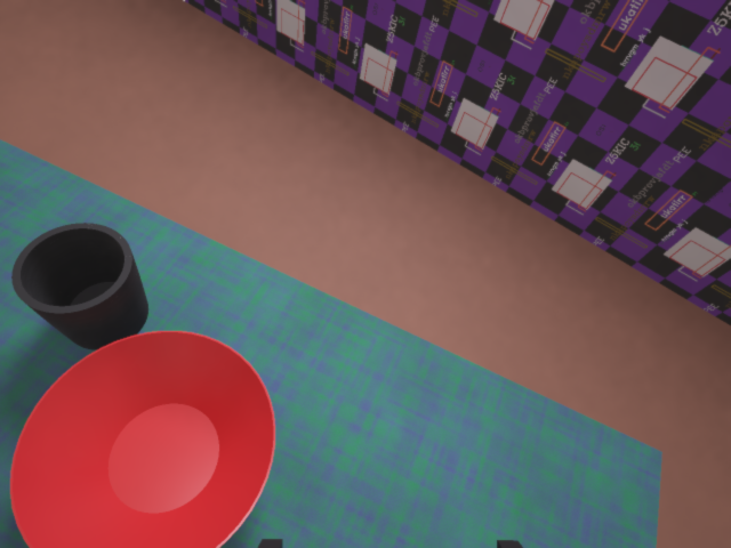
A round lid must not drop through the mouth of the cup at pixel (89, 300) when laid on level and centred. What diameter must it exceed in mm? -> Roughly 57 millimetres.
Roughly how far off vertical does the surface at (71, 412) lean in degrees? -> Roughly 43°.
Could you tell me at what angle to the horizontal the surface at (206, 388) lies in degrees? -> Roughly 45°.
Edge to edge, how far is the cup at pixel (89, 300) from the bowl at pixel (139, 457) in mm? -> Roughly 16 millimetres.
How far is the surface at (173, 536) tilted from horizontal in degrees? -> Roughly 46°.
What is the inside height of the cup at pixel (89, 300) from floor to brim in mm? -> Roughly 59 millimetres.
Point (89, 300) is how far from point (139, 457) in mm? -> Roughly 102 millimetres.
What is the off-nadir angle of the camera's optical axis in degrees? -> Roughly 33°.
